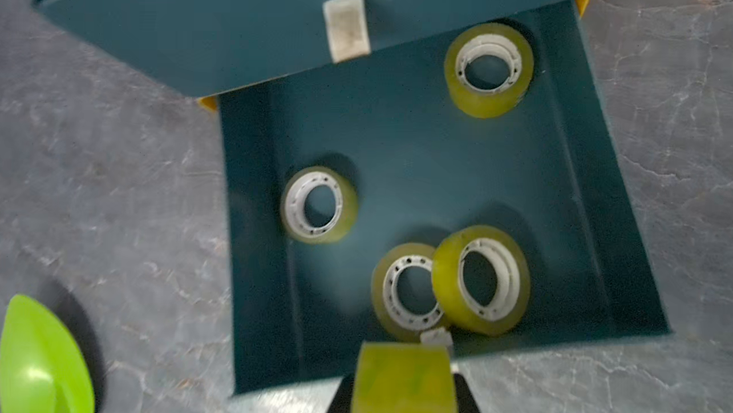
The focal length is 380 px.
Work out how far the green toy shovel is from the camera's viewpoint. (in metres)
Around 0.256 meters
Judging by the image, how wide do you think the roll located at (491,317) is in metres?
Around 0.050 meters
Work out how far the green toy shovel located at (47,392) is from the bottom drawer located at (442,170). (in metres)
Around 0.297 meters
